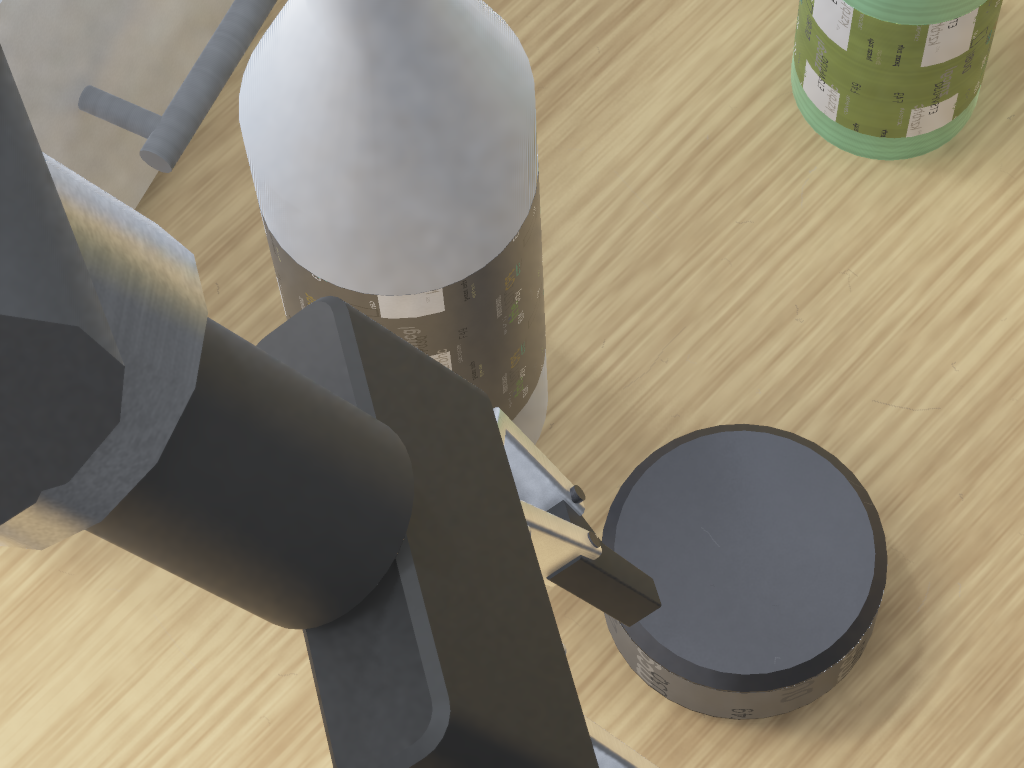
Measured from the camera, the can seen at x=748, y=570 is 79.0 centimetres away.
The depth of the point at x=437, y=344 is 73.3 centimetres.
Of the two, the point at x=274, y=130 and the point at x=717, y=487, the one nearest the camera is the point at x=274, y=130.
